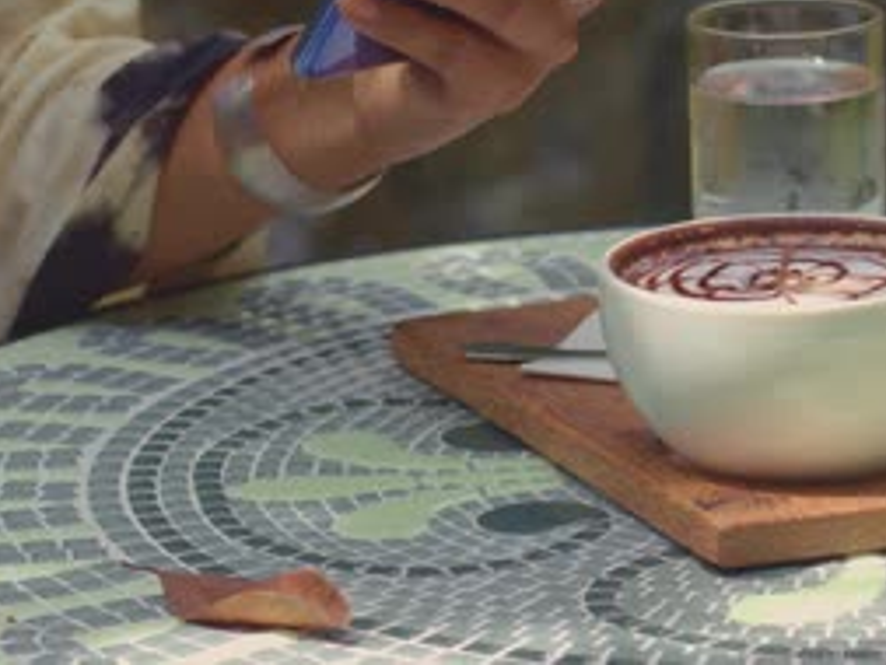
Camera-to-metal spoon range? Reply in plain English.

In camera coordinates, the metal spoon has a depth of 138cm.

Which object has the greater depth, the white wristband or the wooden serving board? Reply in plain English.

Looking at the white wristband and the wooden serving board, the one further back is the white wristband.

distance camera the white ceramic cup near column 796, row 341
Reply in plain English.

In camera coordinates, the white ceramic cup near column 796, row 341 has a depth of 121cm.

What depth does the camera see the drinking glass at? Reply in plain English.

The distance from the camera to the drinking glass is 141cm.

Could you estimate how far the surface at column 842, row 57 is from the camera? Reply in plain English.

Relative to the camera, the surface at column 842, row 57 sits at a depth of 142cm.

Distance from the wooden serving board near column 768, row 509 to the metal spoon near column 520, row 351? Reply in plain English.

A straight line from the metal spoon near column 520, row 351 to the wooden serving board near column 768, row 509 would be 18cm long.

